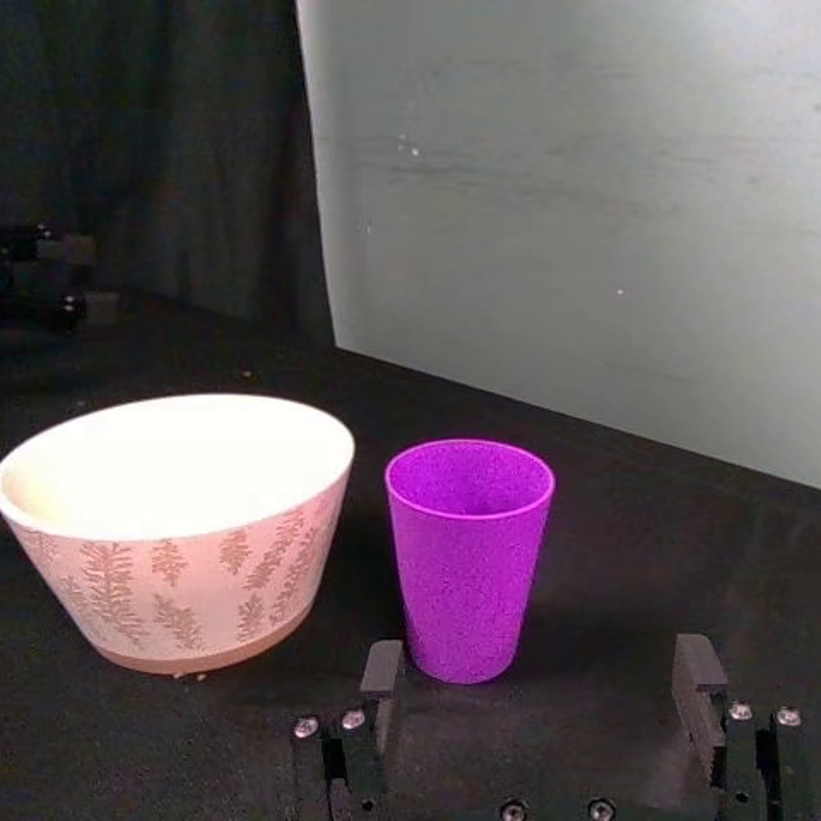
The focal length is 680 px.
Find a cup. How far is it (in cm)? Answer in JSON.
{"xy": [469, 500], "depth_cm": 28.8}
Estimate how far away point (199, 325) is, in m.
0.702
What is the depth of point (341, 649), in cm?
27.5
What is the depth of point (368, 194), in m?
0.969
